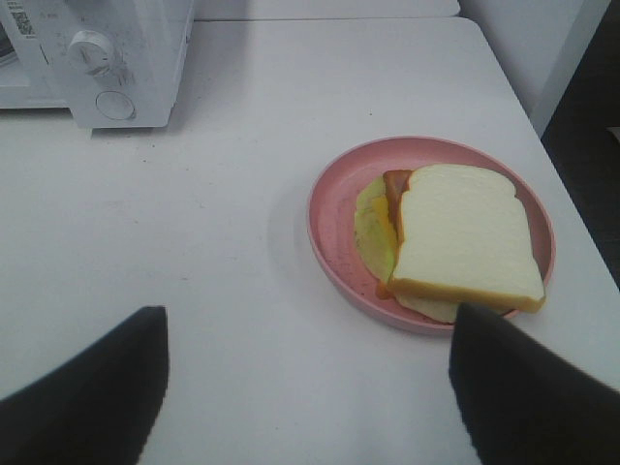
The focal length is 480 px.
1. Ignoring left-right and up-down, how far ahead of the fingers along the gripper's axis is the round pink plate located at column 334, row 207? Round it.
Close to 32 cm.
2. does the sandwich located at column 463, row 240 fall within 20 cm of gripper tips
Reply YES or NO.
NO.
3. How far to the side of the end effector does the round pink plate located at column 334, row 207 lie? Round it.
Looks like 3 cm to the right.
